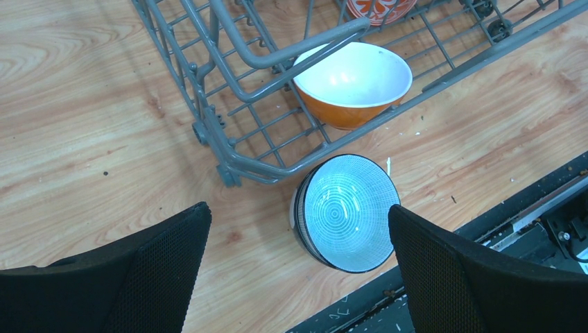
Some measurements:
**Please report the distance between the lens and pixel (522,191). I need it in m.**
0.437

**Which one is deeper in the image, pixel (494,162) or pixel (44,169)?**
pixel (494,162)

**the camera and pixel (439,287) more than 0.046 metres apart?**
Yes

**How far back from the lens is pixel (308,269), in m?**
0.339

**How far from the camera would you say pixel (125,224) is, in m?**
0.302

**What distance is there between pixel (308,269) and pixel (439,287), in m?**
0.258

